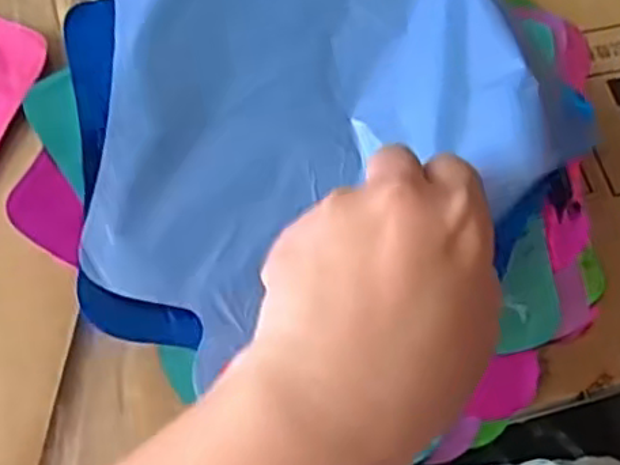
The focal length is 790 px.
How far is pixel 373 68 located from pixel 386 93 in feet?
0.055

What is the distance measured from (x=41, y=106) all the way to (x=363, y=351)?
0.672 feet

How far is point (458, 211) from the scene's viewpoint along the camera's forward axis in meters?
0.244

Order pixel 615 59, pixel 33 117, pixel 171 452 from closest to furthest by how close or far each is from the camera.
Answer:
pixel 171 452
pixel 33 117
pixel 615 59

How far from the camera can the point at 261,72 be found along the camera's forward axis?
36.6 cm

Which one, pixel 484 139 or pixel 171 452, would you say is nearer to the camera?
pixel 171 452

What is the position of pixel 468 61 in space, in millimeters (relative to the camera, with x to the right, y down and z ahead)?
(72, -78, 357)

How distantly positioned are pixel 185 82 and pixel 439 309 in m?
0.180

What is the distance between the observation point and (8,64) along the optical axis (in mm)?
362

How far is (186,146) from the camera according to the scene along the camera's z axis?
345mm

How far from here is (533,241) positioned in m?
0.347

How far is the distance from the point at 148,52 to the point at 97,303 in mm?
120

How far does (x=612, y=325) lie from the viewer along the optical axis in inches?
13.31

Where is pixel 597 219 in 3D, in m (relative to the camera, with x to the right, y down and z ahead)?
(0.130, -0.006, 0.355)

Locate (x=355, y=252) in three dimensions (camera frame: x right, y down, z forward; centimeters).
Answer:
(1.4, 0.6, 23.9)

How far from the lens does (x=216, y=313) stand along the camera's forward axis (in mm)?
318

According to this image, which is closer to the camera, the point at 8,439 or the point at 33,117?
the point at 8,439

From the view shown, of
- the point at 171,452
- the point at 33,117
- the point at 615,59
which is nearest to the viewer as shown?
the point at 171,452

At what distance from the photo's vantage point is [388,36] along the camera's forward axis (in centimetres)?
38.1

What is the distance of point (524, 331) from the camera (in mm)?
332

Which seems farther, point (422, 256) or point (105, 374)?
point (105, 374)

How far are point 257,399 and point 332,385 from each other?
0.021 metres
